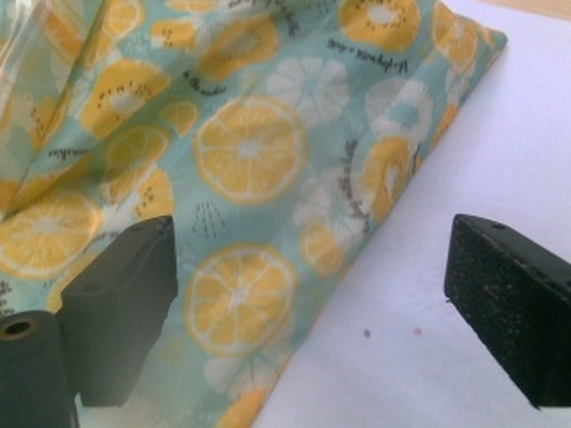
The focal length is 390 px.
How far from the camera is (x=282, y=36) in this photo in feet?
0.657

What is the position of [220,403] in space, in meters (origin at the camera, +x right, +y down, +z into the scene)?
(-0.026, 0.076, 0.154)

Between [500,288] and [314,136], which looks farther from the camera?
[314,136]

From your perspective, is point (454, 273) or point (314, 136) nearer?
point (454, 273)

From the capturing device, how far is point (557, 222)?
0.635 ft

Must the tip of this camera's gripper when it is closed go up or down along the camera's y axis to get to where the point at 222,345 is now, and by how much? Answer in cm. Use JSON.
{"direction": "down", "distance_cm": 4.7}

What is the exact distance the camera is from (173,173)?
0.183 meters

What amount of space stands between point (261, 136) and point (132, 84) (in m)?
0.070

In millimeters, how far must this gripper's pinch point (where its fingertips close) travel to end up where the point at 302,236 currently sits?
65

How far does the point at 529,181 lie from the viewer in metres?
0.210

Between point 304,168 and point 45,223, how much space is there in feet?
0.432

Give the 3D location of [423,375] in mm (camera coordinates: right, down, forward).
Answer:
(57, 66, 160)

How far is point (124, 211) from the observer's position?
0.593 ft

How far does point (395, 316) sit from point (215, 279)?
0.083 meters

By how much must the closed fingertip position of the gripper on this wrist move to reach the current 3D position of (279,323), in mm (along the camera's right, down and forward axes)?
(-9, 40, 52)

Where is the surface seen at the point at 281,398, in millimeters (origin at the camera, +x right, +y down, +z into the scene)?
(-2, 77, 162)

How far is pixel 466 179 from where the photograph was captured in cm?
21.6

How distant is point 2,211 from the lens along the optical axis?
7.40 inches

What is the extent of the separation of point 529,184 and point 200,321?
0.182 meters

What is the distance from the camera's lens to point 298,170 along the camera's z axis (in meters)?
0.183

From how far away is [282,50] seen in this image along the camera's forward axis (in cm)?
19.8

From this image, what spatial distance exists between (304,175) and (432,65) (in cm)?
10.5

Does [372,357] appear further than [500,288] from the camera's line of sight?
Yes

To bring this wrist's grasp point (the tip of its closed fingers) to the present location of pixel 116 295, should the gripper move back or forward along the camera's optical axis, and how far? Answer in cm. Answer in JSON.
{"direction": "back", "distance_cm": 4.6}

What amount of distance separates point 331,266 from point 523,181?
0.121 meters
